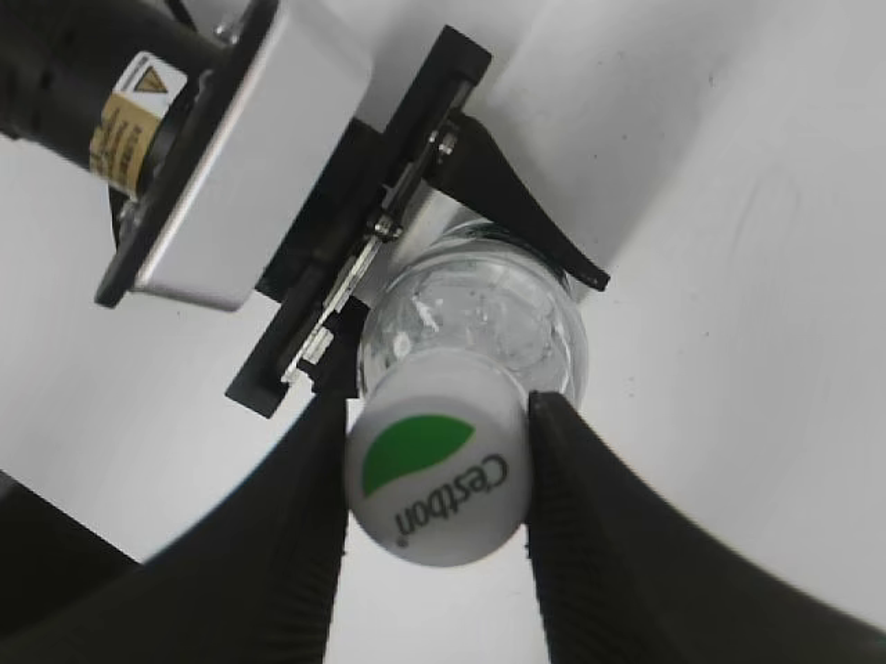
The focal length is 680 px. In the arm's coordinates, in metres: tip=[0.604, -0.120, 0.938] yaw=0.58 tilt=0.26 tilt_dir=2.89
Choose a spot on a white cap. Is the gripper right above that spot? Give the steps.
White cap: at (436, 475)
Going straight down, the gripper lands at: (439, 448)
Error right in the picture ≈ 0.002 m
Error up in the picture ≈ 0.003 m
Picture right, in the arm's axes = (cos(yaw), sin(yaw)) = (cos(0.58), sin(0.58)) = (0.836, 0.548)
Picture up, in the arm's axes = (-sin(yaw), cos(yaw)) = (-0.548, 0.836)
Move = error right × picture right + error up × picture up = 0.002 × (0.836, 0.548) + 0.003 × (-0.548, 0.836) = (0.000, 0.004) m
New position = tip + move = (0.604, -0.120) + (0.000, 0.004) = (0.604, -0.116) m
Length of the move = √(0.000² + 0.004²) = 0.004 m
Lined up (within 0.02 m)? 0.004 < 0.02, so yes
